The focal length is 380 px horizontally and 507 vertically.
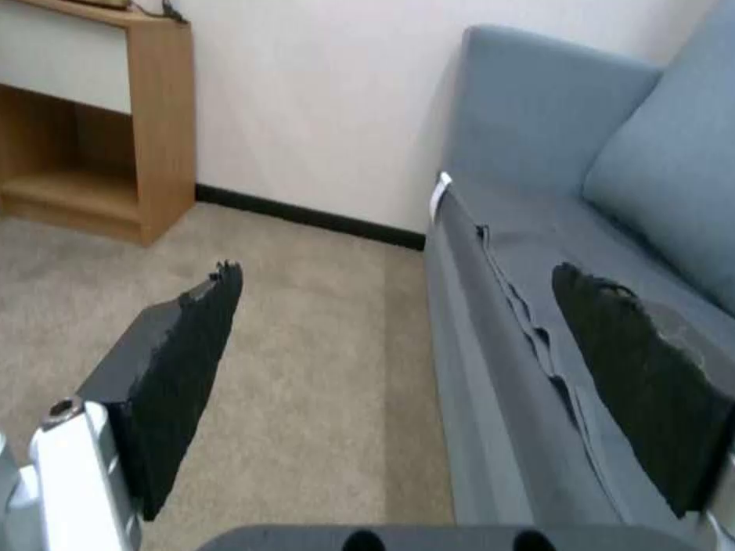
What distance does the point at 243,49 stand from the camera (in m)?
1.198

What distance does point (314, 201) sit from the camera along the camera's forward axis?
4.401 feet

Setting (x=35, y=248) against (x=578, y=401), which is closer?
(x=578, y=401)

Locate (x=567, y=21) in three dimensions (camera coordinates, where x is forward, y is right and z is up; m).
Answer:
(1.125, 0.595, 0.566)

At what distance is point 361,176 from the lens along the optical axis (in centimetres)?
130.7

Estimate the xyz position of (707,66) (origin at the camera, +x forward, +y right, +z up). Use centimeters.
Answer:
(82.0, 73.6, 33.9)

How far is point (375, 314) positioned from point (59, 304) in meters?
0.728

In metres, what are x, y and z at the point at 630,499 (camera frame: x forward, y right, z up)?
(0.287, 0.201, -0.128)

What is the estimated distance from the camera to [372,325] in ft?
3.283

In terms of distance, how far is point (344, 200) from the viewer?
4.389 feet

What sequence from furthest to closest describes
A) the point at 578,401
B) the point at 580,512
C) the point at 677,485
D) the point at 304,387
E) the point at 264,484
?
the point at 304,387
the point at 264,484
the point at 578,401
the point at 580,512
the point at 677,485

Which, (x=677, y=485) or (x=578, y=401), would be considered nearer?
(x=677, y=485)

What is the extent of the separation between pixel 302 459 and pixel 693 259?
29.87 inches

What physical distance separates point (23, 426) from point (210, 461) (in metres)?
0.297

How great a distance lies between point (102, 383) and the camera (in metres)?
0.076

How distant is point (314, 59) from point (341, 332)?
2.199ft

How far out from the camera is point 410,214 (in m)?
1.346

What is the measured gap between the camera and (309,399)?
770 mm

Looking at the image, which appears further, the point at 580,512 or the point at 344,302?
the point at 344,302

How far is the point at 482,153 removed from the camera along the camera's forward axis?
43.49 inches

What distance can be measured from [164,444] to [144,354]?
0.60 inches

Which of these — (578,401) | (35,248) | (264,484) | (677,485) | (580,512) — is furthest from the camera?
(35,248)

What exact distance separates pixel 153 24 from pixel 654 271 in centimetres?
121.1
